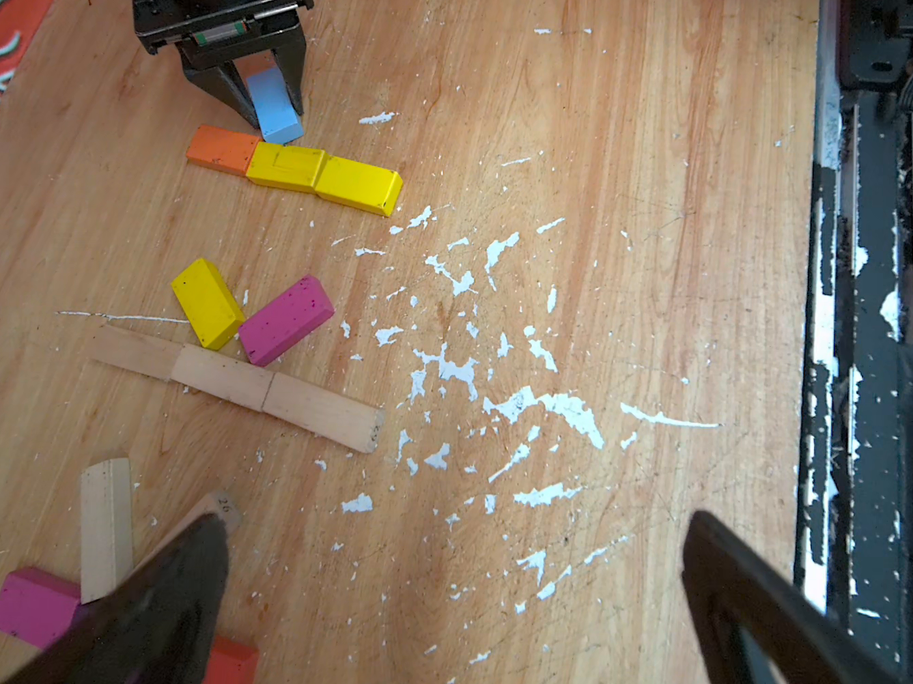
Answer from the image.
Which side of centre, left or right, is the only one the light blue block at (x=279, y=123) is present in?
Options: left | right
left
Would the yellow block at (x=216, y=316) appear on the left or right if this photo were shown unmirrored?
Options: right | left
left
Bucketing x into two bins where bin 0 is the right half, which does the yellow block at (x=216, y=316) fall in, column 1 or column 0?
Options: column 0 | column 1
column 1
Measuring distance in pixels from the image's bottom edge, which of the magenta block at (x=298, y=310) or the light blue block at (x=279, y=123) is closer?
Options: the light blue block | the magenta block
the magenta block
